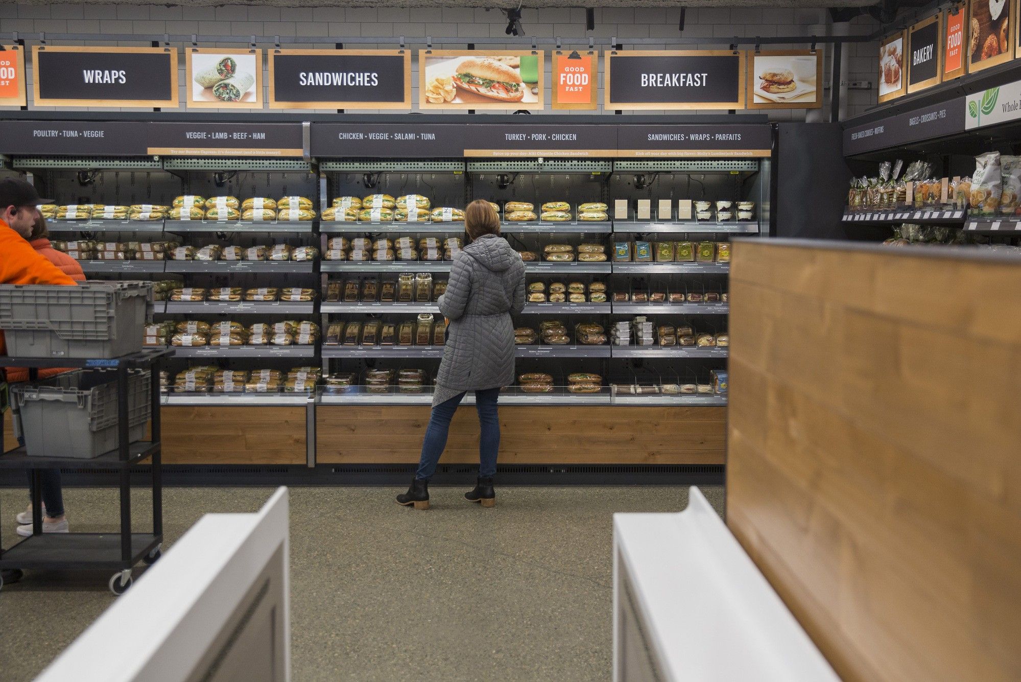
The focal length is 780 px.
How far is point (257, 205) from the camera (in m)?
5.348
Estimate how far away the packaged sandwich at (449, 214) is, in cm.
534.0
